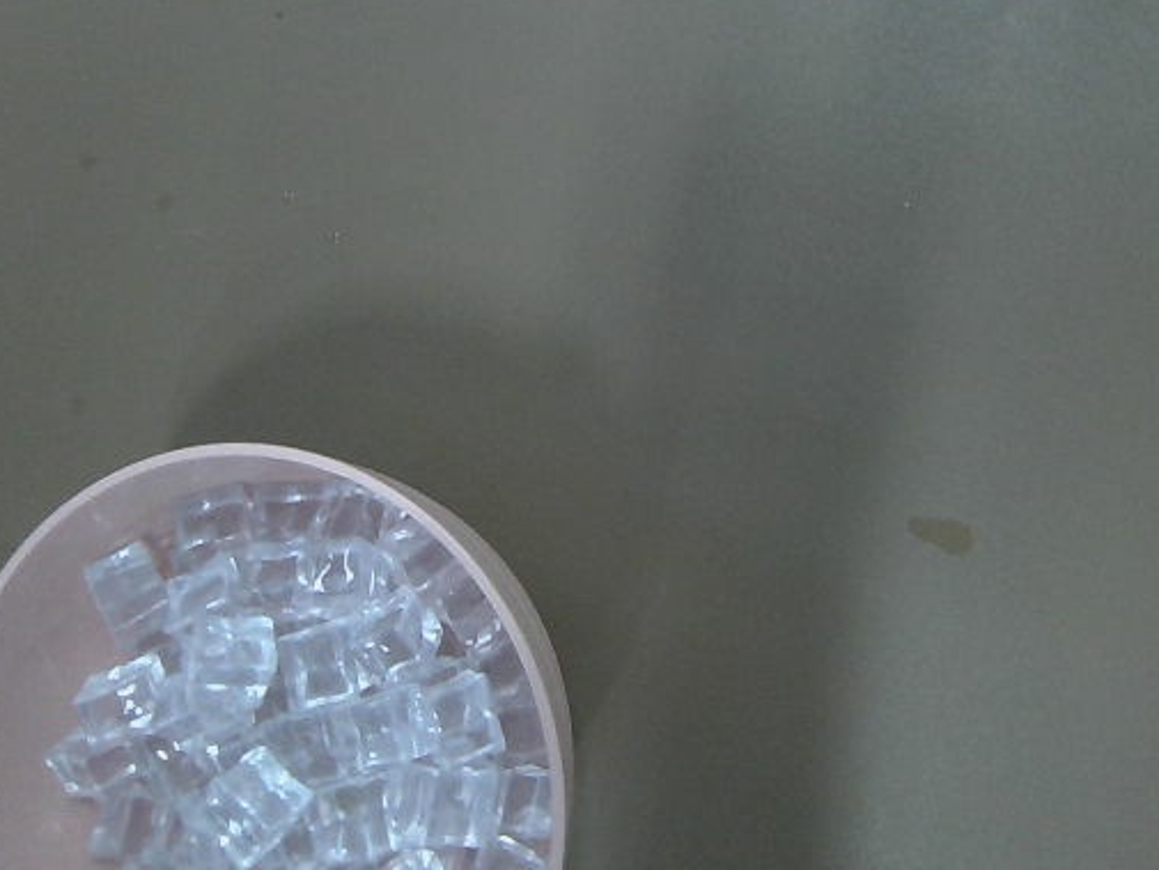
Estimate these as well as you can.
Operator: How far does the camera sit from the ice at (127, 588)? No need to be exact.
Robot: Approximately 352 millimetres
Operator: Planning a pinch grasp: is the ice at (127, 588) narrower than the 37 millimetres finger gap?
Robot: Yes
